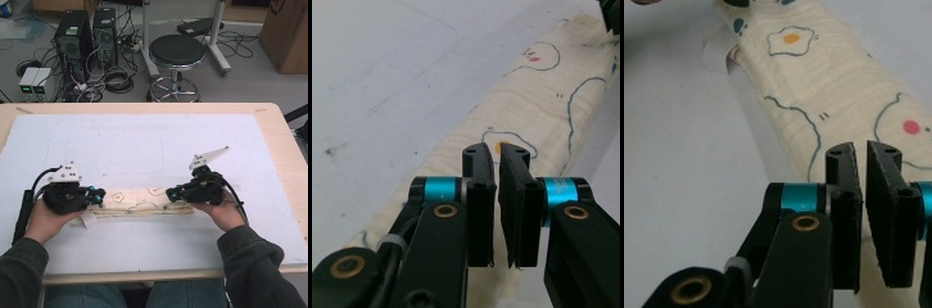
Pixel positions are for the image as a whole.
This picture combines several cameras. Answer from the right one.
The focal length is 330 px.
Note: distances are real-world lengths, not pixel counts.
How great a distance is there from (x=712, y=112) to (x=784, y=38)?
0.07 m

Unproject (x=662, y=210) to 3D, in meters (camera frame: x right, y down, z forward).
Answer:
(-0.069, 0.035, 0.211)

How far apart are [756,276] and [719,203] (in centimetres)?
12.7

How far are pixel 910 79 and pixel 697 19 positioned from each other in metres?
0.23

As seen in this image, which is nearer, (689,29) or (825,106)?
(825,106)

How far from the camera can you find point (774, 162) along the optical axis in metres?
0.19

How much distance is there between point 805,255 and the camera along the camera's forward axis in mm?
58

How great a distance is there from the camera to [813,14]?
0.23 meters

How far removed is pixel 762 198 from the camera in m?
0.18

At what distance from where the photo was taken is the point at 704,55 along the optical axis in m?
0.29

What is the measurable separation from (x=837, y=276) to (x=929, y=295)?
22mm

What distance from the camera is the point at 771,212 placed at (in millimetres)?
81

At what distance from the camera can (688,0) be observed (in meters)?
0.36

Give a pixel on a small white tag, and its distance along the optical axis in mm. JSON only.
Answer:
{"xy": [713, 52], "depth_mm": 283}

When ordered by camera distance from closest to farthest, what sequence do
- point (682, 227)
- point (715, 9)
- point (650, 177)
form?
point (682, 227) → point (650, 177) → point (715, 9)

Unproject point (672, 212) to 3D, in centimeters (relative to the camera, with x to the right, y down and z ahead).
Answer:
(-6.1, 3.5, 20.6)

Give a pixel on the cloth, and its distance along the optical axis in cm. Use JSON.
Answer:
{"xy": [839, 74], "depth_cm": 18.1}

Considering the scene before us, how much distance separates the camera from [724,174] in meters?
0.20

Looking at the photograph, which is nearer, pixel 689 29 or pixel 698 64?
pixel 698 64
